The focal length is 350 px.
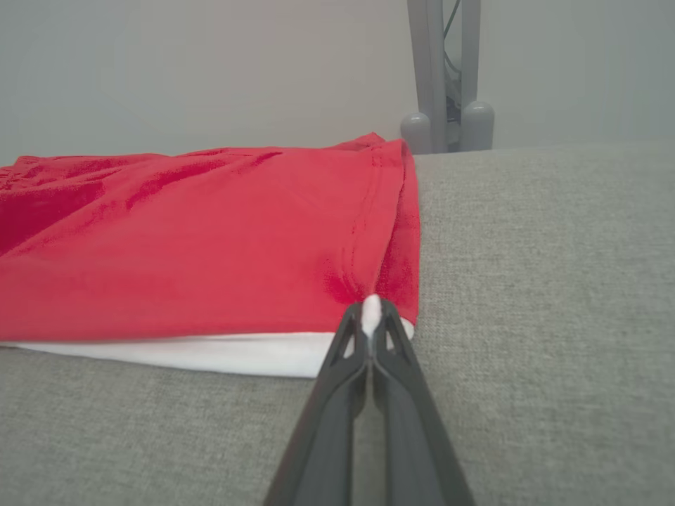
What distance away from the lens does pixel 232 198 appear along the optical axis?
19.1 cm

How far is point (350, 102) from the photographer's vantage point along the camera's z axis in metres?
0.43

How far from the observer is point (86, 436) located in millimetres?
133

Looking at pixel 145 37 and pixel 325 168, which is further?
pixel 145 37

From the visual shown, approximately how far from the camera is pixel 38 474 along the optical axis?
127 mm

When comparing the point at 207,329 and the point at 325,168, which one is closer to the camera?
the point at 207,329

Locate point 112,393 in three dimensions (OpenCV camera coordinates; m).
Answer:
(-0.091, 0.057, 0.142)

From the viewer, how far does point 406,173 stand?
18.3cm

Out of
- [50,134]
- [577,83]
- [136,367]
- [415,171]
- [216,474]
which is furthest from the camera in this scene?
[50,134]

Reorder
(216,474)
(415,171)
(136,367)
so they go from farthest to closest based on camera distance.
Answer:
(415,171), (136,367), (216,474)

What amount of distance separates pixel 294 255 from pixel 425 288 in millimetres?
57

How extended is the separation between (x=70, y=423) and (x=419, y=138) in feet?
1.37

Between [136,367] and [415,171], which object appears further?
[415,171]

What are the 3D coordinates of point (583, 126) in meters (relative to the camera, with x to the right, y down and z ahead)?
(0.289, -0.149, 0.392)

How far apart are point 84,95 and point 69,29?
82 millimetres

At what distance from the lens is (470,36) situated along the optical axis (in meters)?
0.37

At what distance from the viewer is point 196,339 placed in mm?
139

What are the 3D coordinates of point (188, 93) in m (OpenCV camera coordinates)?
(-0.189, -0.202, 0.471)

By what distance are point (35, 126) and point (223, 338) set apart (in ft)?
2.08

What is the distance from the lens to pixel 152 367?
0.471 feet

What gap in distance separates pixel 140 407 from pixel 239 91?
0.41m

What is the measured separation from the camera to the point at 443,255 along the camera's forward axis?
152 millimetres

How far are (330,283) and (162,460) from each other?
8.5cm
